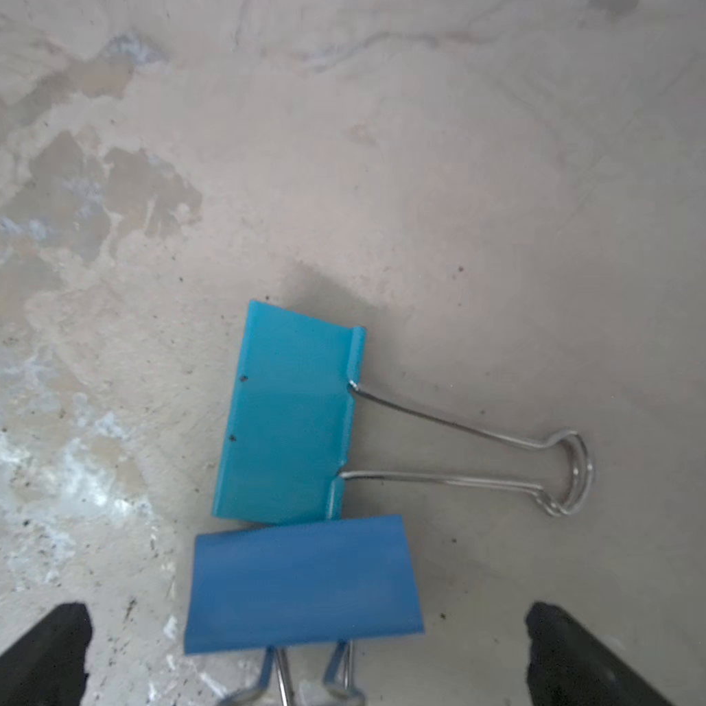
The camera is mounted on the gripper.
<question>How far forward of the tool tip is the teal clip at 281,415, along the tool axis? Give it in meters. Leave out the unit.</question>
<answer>0.037</answer>
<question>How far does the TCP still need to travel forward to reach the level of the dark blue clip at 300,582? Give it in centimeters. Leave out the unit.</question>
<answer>1.2</answer>
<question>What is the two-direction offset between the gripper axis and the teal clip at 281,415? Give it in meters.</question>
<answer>left: 0.007, up: 0.027</answer>
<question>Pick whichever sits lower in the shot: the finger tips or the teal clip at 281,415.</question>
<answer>The finger tips.</answer>
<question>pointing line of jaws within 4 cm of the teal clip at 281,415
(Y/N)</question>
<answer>Y.</answer>
